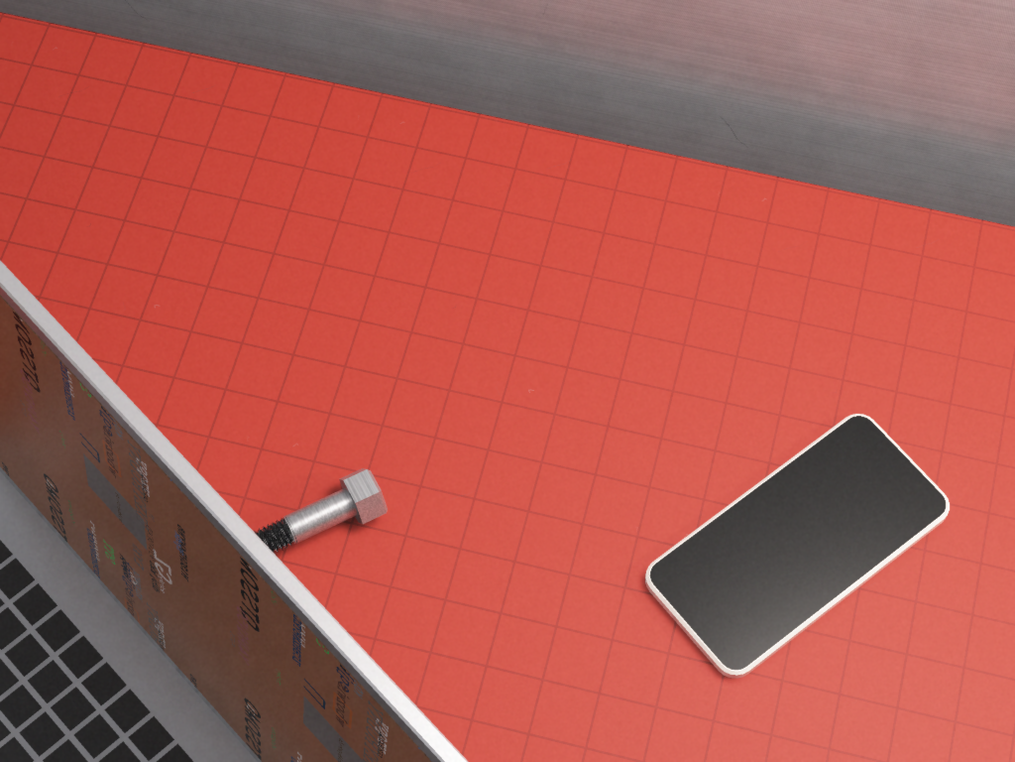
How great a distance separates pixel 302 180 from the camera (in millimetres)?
1186

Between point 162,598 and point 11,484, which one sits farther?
point 11,484

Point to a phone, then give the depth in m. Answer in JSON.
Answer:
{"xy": [796, 545], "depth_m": 1.075}

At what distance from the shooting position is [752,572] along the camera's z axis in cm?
106.8

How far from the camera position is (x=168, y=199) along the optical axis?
1180mm

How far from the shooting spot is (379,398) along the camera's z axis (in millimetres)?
1122

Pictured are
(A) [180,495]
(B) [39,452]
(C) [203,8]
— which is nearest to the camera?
(A) [180,495]

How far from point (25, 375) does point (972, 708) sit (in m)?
0.491

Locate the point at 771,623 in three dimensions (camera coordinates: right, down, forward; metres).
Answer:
(0.134, 0.123, 1.055)

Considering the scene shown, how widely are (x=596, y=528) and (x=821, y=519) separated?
117 mm

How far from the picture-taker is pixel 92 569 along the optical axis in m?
1.052

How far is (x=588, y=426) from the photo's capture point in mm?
1115

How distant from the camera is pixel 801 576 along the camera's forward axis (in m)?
1.067

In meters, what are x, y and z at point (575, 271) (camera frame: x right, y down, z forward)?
(0.038, -0.061, 1.159)

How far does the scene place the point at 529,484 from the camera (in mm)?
1099

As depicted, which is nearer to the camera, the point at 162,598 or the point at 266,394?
the point at 162,598

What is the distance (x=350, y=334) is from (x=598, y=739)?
26.3cm
